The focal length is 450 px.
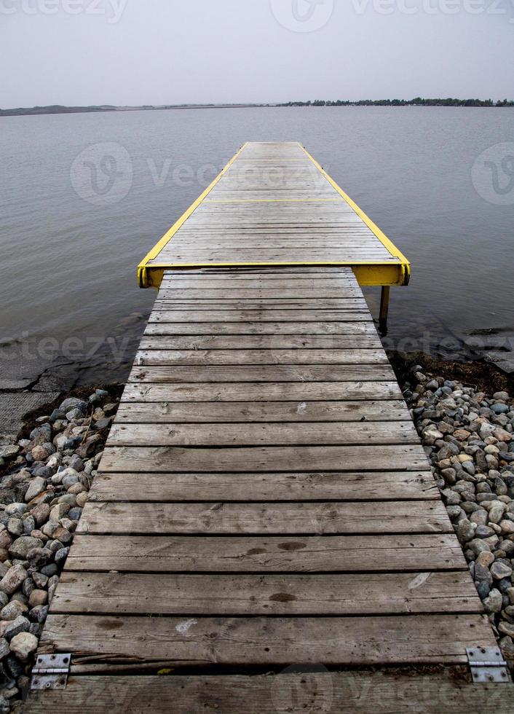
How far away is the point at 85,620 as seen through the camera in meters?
1.77

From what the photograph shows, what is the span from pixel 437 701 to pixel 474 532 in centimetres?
140

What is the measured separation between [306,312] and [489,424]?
74.2 inches

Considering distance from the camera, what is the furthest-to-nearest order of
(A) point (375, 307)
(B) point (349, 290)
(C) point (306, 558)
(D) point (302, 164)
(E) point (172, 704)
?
(D) point (302, 164) → (A) point (375, 307) → (B) point (349, 290) → (C) point (306, 558) → (E) point (172, 704)

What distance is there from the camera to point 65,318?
769 cm

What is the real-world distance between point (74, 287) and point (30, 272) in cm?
140

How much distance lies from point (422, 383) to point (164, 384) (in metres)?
3.13

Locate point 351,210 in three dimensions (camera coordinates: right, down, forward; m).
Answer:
(1.42, -2.21, 6.82)

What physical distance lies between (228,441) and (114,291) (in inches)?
270

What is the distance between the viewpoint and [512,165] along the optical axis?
20.2 meters

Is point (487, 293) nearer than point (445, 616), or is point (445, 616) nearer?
point (445, 616)

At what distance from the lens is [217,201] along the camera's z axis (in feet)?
25.5

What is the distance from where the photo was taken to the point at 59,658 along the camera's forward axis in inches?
65.2

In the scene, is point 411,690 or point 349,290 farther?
point 349,290

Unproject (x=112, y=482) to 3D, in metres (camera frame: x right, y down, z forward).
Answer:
(-0.75, 0.66, 2.37)

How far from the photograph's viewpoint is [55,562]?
2637mm

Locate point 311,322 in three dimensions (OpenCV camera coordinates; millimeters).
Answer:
(453, -289, 3783)

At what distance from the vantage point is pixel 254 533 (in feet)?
6.83

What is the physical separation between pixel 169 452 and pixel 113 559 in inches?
26.4

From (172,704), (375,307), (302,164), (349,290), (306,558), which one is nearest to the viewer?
(172,704)

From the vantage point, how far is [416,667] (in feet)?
5.32

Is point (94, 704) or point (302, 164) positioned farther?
point (302, 164)

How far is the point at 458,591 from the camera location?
1.84m
